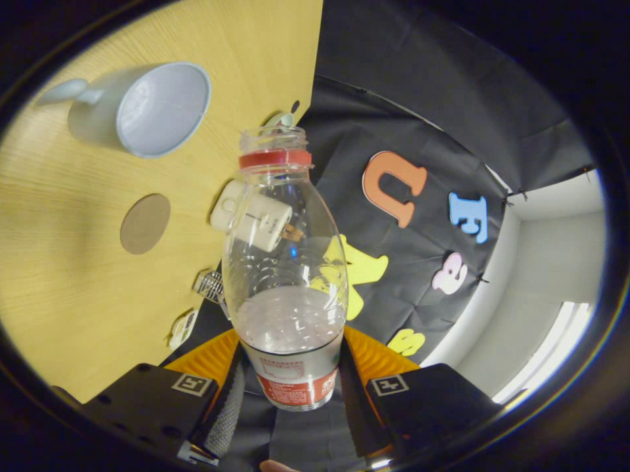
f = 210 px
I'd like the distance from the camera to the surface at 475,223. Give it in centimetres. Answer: About 101.5 cm.
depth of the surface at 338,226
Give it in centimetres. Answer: 85.4 cm or so.
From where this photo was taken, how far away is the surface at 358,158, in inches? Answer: About 33.3 in.
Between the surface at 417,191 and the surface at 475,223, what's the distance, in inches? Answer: They're about 20.1 in apart.
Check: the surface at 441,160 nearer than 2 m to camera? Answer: yes
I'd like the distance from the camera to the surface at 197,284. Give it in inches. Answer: I'd estimate 21.6 in.
